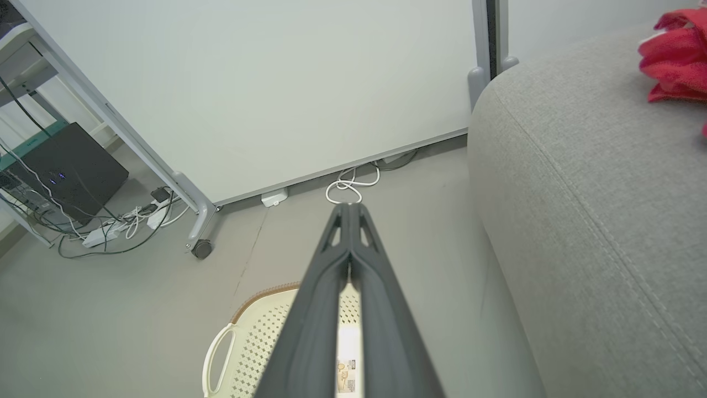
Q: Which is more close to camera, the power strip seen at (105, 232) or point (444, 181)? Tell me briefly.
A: Between the power strip seen at (105, 232) and point (444, 181), the lens is nearest to point (444, 181).
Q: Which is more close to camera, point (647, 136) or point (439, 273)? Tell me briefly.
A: Between point (647, 136) and point (439, 273), the lens is nearest to point (647, 136).
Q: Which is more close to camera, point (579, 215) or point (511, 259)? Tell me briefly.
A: Between point (579, 215) and point (511, 259), the lens is nearest to point (579, 215).
